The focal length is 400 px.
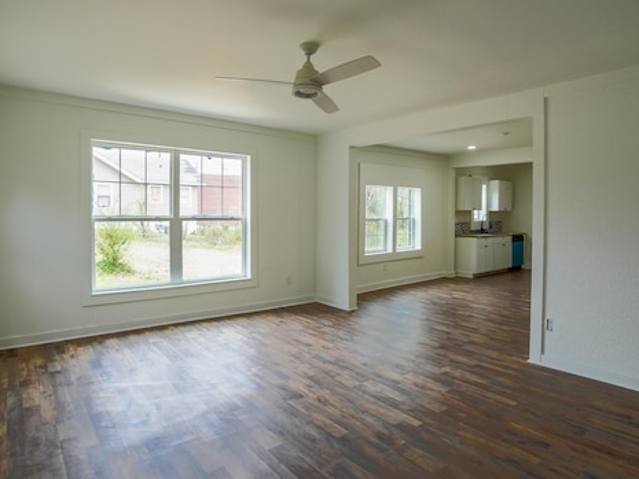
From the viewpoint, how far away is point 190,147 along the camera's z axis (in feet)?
16.1

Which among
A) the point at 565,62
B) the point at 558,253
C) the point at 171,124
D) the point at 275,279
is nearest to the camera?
the point at 565,62

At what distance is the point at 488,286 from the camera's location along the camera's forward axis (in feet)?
24.8

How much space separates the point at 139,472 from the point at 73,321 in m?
2.73

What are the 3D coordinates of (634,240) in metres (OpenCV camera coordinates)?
(2.53, 0.00, 3.28)

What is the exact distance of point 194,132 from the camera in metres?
4.94

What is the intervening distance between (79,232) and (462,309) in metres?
4.99

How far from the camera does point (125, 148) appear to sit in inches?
180

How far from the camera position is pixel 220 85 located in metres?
3.64

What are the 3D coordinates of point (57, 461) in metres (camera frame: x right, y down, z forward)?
(-1.45, 1.22, 2.24)

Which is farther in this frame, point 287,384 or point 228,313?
point 228,313

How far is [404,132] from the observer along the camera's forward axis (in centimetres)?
484

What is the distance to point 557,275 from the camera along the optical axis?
3.71 m

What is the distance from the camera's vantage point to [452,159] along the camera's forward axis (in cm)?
831

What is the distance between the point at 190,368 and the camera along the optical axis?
11.7 feet

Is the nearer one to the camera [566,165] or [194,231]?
[566,165]

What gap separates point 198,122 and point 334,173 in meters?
2.02

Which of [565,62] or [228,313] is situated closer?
[565,62]

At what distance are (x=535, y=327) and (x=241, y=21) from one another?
3.61 metres

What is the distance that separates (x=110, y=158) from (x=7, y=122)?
0.98 metres

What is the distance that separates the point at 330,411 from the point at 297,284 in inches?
130

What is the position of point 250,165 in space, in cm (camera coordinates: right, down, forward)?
(-96, -103, 545)

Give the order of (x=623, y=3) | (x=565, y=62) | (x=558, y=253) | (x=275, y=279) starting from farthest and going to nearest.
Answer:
(x=275, y=279) > (x=558, y=253) > (x=565, y=62) > (x=623, y=3)
